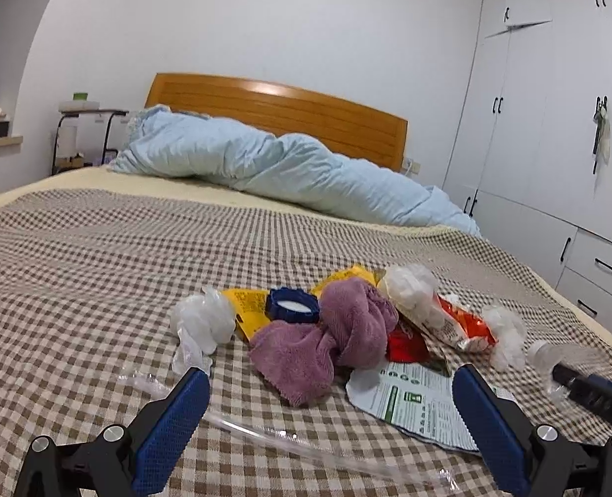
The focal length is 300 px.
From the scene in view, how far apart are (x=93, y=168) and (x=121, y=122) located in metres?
0.58

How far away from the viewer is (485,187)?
172.3 centimetres

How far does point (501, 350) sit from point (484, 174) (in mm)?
1813

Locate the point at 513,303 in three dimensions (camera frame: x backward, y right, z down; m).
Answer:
(-0.490, 0.407, 0.097)

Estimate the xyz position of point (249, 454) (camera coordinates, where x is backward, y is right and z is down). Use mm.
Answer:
(-136, -33, 110)

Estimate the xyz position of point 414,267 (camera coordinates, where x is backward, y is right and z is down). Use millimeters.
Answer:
(-349, 130, 21)

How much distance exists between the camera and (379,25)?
1.76m

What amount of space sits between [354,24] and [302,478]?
2.41 metres

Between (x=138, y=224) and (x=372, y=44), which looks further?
(x=372, y=44)

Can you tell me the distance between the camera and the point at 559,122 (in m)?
1.09

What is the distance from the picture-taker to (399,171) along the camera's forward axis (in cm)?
213.1

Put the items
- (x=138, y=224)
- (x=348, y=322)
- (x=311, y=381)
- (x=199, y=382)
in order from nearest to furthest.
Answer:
(x=199, y=382), (x=311, y=381), (x=348, y=322), (x=138, y=224)

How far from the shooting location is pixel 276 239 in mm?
568

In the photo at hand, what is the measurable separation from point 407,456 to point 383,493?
0.115ft

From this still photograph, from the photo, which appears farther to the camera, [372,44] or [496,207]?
[372,44]

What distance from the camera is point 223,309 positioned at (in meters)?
0.22

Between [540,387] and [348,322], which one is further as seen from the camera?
[540,387]

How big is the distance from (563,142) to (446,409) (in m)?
1.64

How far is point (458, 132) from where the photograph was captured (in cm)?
207.5

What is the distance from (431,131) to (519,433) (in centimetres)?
239.7

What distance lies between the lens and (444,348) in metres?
0.32

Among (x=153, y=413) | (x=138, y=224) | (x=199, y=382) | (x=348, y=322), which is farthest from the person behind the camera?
(x=138, y=224)

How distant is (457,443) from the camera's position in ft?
0.52
